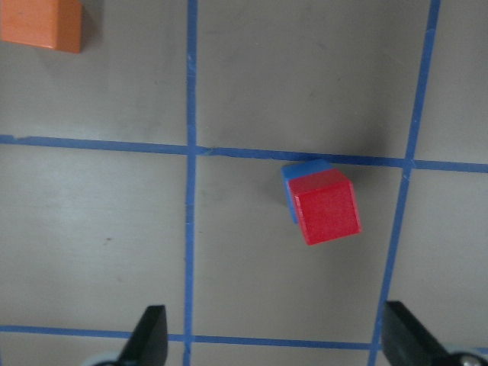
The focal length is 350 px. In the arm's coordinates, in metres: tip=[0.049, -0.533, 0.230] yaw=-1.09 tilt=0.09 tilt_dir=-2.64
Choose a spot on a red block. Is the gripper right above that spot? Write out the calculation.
Red block: at (324, 201)
Going straight down, the gripper lands at: (255, 191)
Error right in the image ~ 0.057 m
Error up in the image ~ 0.011 m (as if seen from straight overhead; perspective puts the point's pixel below the landing spot)
Image right, in the arm's axes = (cos(yaw), sin(yaw)) = (cos(-1.09), sin(-1.09)) = (0.462, -0.887)
Image up, in the arm's axes = (-sin(yaw), cos(yaw)) = (0.887, 0.462)
Move = error right * image right + error up * image up = 0.057 * (0.462, -0.887) + 0.011 * (0.887, 0.462) = (0.036, -0.045) m
Target = tip + move = (0.049, -0.533) + (0.036, -0.045) = (0.085, -0.578) m
Length of the move = sqrt(0.036**2 + (-0.045)**2) = 0.058 m
Lined up (within 0.02 m)? 0.058 >= 0.02, so no
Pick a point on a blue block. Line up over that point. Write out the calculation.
Blue block: at (290, 171)
Going straight down, the gripper lands at: (255, 191)
Error right in the image ~ 0.036 m
Error up in the image ~ 0.026 m
Image right, in the arm's axes = (cos(yaw), sin(yaw)) = (cos(-1.09), sin(-1.09)) = (0.462, -0.887)
Image up, in the arm's axes = (-sin(yaw), cos(yaw)) = (0.887, 0.462)
Move = error right * image right + error up * image up = 0.036 * (0.462, -0.887) + 0.026 * (0.887, 0.462) = (0.040, -0.020) m
Target = tip + move = (0.049, -0.533) + (0.040, -0.020) = (0.089, -0.553) m
Length of the move = sqrt(0.040**2 + (-0.020)**2) = 0.045 m
Lined up to begin with (within 0.02 m)? 0.045 >= 0.02, so no
